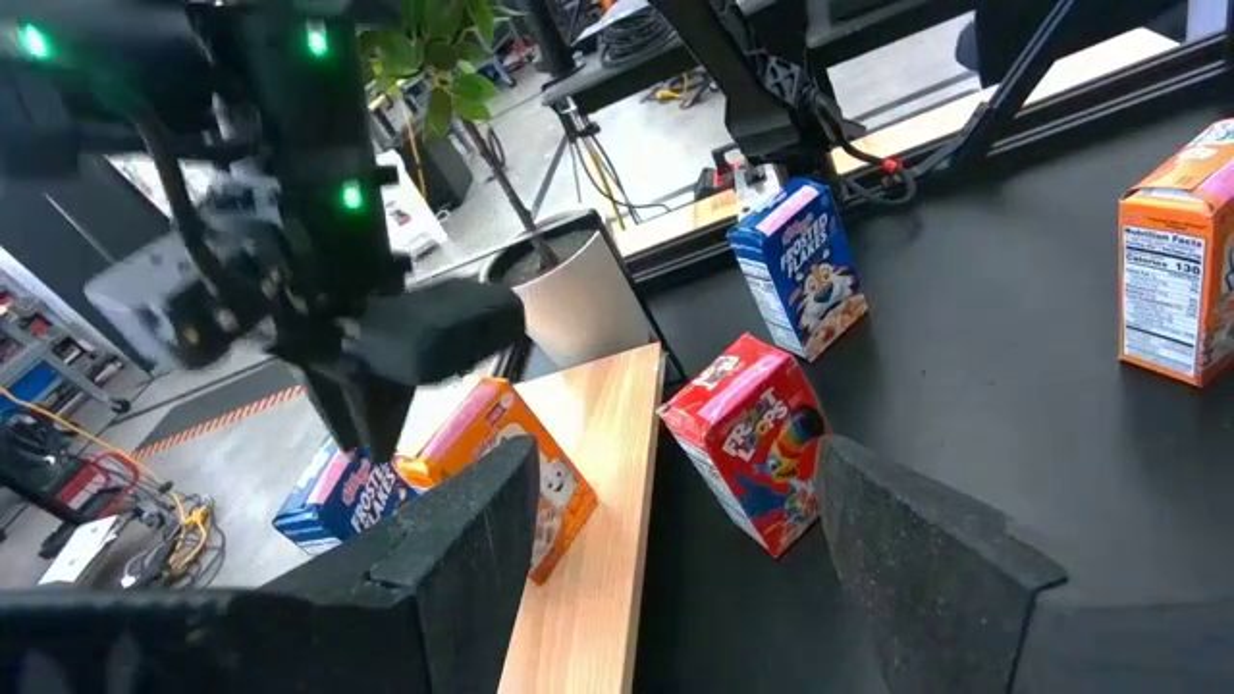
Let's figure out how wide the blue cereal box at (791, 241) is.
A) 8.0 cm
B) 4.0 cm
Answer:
A)
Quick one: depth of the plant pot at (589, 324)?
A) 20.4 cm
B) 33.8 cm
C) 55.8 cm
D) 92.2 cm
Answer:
C)
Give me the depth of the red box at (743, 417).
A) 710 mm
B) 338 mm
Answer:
B)
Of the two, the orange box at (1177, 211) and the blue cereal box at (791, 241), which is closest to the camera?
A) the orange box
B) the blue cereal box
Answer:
A)
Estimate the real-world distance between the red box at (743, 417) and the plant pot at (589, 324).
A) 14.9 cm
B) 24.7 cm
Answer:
B)
